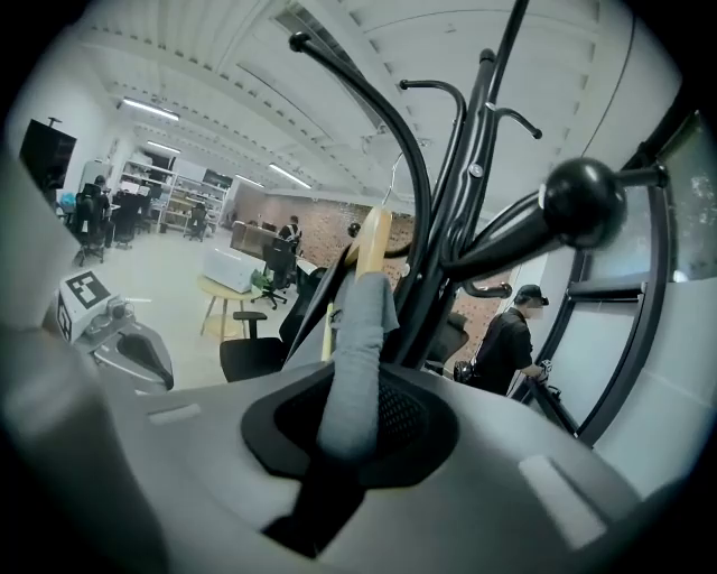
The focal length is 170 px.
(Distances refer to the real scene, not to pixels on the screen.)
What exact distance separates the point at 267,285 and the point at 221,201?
5201mm

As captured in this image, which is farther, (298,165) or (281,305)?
(298,165)

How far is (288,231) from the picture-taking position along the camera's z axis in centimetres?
297.0

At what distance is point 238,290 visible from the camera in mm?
1184

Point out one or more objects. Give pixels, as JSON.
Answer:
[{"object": "grey cloth", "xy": [356, 335]}, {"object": "person", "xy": [511, 335]}]

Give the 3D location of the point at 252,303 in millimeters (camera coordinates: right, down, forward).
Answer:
(-1702, 352, 2482)

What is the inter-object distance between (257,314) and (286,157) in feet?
13.051

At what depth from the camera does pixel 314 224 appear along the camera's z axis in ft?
14.765

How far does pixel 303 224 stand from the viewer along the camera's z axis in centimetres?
476.1

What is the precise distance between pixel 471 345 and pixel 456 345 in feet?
3.710

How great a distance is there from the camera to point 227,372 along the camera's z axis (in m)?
0.780

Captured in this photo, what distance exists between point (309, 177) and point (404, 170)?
2.981 m

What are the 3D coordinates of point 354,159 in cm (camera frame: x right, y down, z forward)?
(-5.5, -216.6, 263.6)

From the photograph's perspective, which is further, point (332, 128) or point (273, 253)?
point (273, 253)

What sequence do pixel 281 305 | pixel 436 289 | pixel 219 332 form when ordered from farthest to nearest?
pixel 281 305 > pixel 219 332 > pixel 436 289

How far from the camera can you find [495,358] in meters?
0.852

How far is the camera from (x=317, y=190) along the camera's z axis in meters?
4.460

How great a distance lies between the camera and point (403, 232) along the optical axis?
3.170 meters
